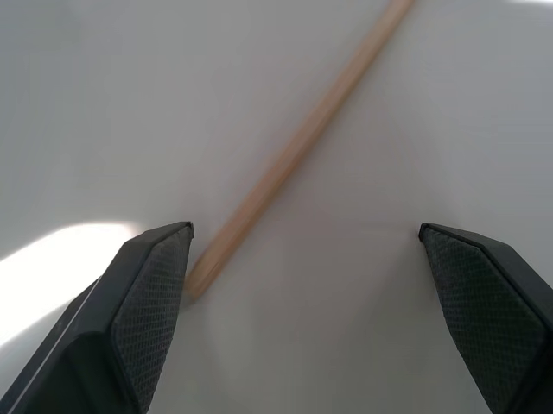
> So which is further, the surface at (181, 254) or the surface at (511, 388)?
the surface at (181, 254)
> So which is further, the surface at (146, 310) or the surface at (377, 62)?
the surface at (377, 62)
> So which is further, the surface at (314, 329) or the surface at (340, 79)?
the surface at (340, 79)
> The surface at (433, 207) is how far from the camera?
105 mm
